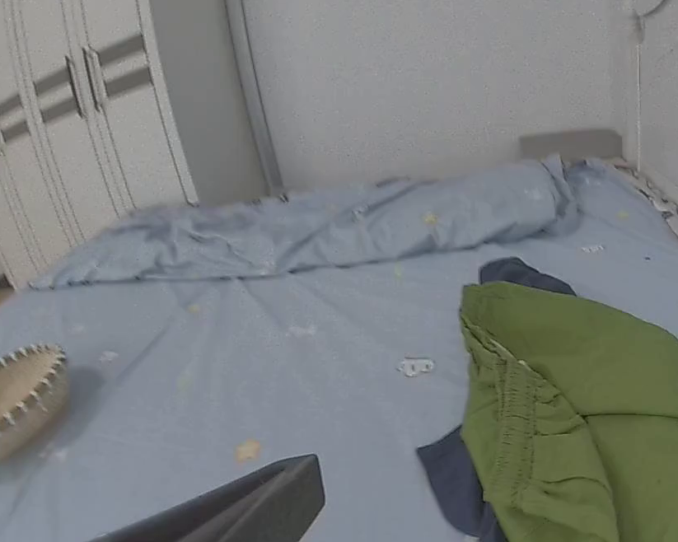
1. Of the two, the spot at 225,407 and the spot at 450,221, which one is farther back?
The spot at 450,221.
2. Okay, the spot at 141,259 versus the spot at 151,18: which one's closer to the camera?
The spot at 141,259.
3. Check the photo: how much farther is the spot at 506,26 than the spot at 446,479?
Roughly 41.9in.
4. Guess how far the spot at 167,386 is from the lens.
Roughly 27.1in.
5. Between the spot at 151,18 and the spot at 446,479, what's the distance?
Roughly 65.2in.
